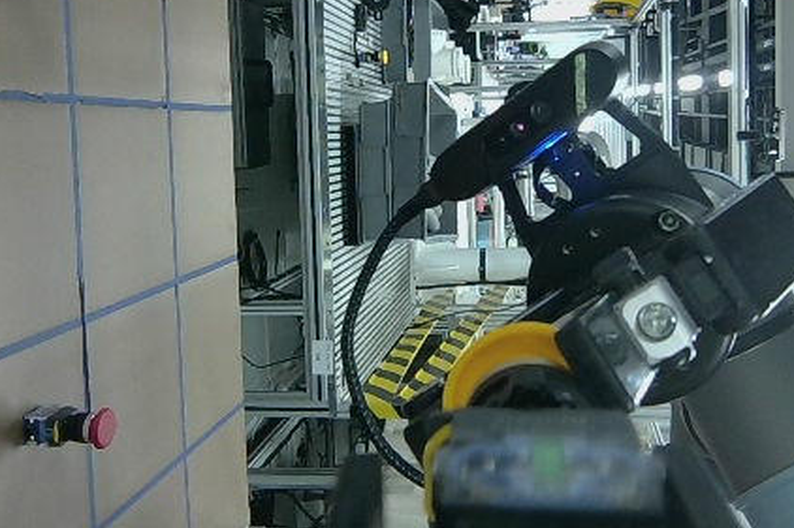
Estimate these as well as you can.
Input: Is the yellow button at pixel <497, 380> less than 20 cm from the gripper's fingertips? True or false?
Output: true
